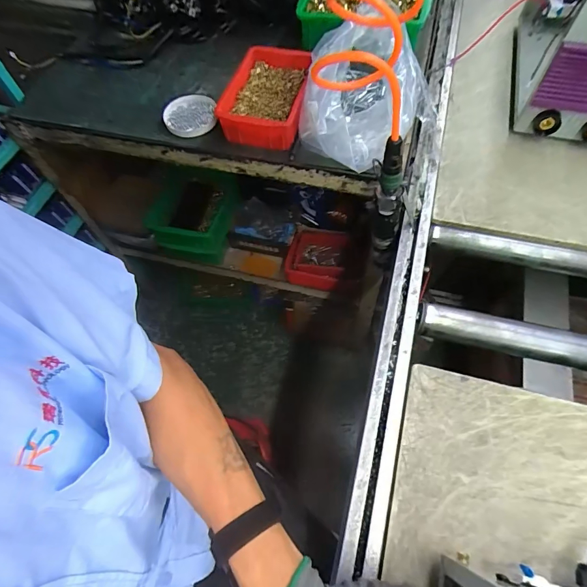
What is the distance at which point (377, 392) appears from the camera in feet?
1.500

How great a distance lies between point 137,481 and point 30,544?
8.0 centimetres

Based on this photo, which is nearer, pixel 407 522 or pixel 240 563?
pixel 240 563

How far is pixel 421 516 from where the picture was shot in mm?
396

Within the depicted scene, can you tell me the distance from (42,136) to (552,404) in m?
0.953

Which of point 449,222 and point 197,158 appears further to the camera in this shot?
point 197,158

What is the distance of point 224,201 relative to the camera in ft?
3.361

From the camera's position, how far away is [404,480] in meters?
0.412

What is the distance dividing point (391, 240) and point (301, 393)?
76.8 cm

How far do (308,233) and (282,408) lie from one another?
598 mm

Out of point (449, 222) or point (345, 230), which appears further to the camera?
point (345, 230)

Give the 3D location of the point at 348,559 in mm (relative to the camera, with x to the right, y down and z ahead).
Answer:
(57, 273, 380)

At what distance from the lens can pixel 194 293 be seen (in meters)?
1.382

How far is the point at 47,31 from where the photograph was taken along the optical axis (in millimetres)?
932

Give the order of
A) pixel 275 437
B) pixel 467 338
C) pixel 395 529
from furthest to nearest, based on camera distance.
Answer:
pixel 275 437 → pixel 467 338 → pixel 395 529

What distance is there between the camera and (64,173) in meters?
0.821

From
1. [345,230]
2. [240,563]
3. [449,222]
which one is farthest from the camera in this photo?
[345,230]

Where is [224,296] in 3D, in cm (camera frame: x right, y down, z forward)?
(-25.3, 1.1, 136.2)

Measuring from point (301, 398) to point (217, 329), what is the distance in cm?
38.0

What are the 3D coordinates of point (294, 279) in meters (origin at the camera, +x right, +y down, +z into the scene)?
(0.003, -0.036, 0.947)

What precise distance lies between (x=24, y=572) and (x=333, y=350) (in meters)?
1.078

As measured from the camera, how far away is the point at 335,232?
95.0cm

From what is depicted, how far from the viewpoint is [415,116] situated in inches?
24.45
